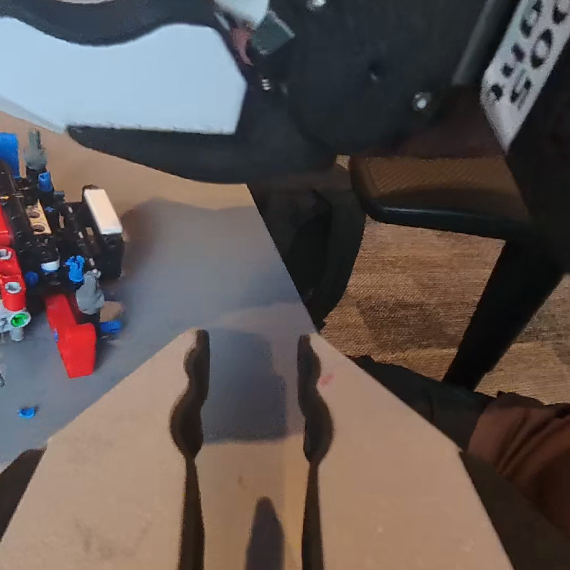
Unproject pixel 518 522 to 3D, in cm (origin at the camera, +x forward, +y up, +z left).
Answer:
(7.8, -3.4, -3.3)

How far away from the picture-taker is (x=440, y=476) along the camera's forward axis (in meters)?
0.087

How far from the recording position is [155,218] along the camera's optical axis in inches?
11.08

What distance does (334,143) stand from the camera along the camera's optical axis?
16.4 centimetres

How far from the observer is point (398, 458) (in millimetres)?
91

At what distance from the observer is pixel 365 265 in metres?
1.503

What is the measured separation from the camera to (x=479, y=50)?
162 millimetres

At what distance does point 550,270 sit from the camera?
1.384 feet

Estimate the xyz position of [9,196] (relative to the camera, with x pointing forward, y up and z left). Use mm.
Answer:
(207, 29, 97)

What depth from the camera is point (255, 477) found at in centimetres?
19.2

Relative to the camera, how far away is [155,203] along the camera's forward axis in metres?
0.290
